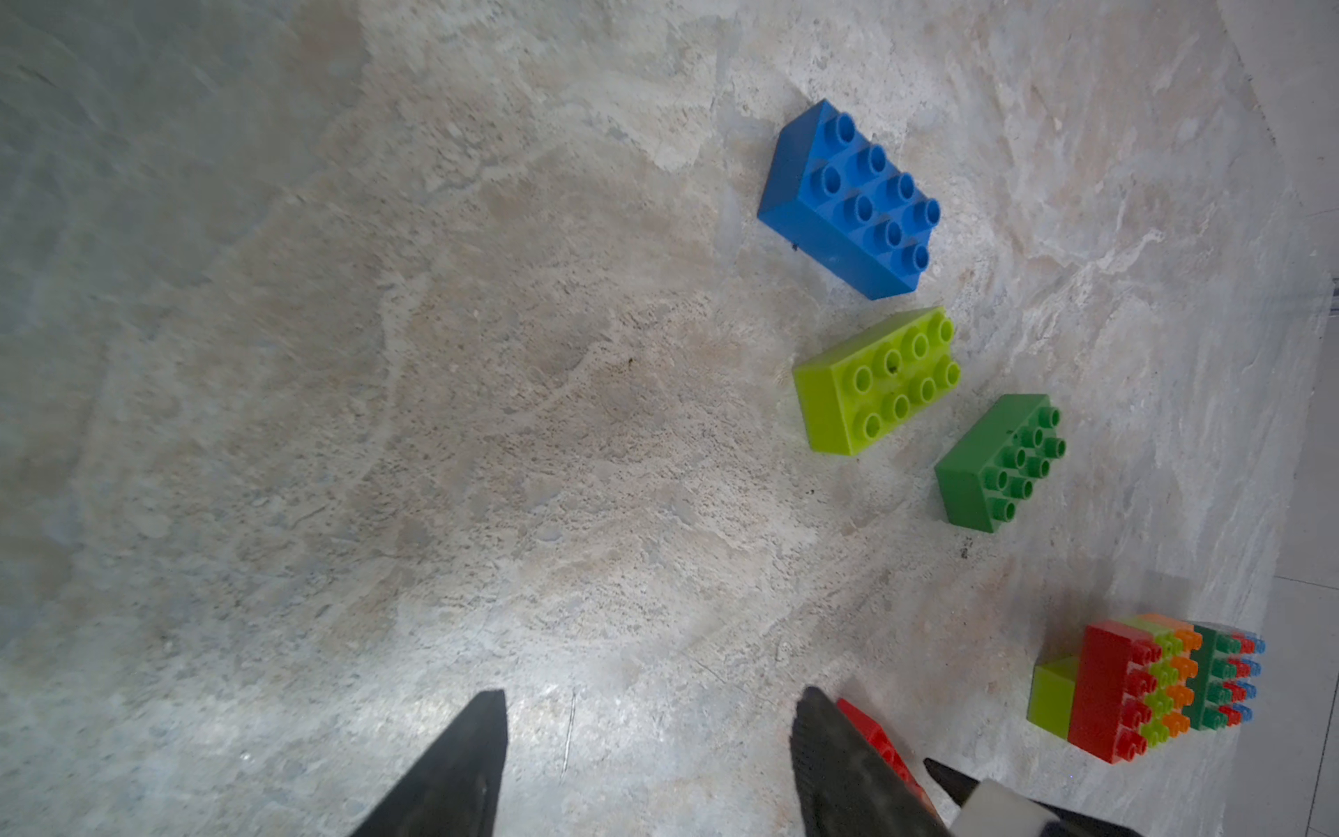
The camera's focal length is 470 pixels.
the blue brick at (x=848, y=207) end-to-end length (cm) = 6.5
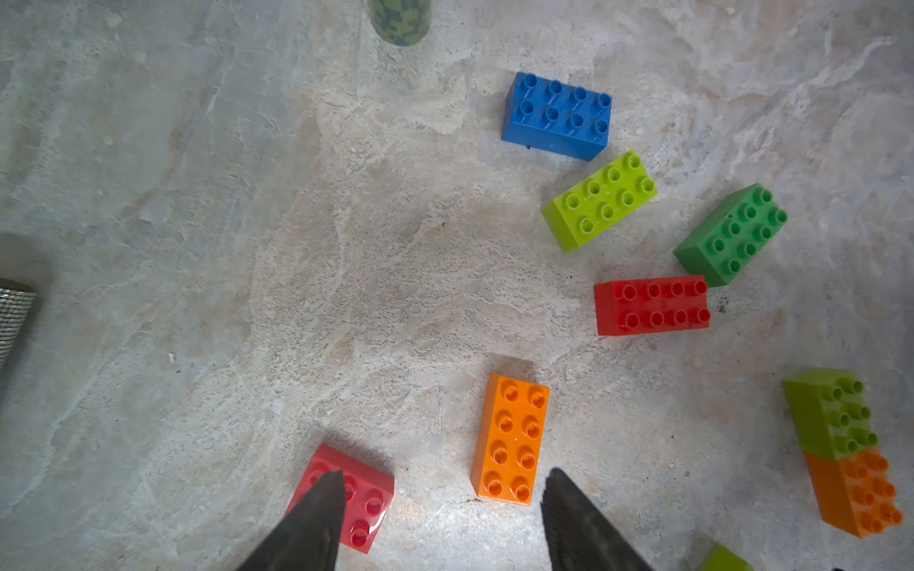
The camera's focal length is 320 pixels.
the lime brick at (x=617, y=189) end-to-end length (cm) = 6.7
